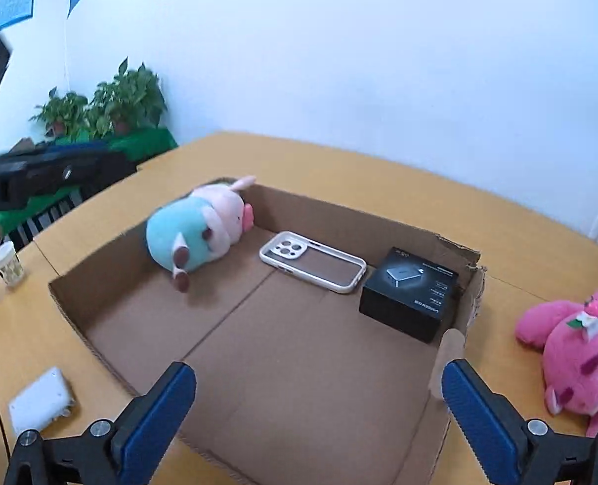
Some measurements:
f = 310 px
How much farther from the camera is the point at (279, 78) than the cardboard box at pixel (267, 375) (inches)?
around 23.2 inches

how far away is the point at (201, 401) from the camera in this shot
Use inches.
around 10.8 inches

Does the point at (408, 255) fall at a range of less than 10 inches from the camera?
no

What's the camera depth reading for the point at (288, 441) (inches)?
around 9.5 inches

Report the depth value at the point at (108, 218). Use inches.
around 23.5 inches

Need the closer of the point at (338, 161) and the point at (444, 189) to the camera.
the point at (444, 189)

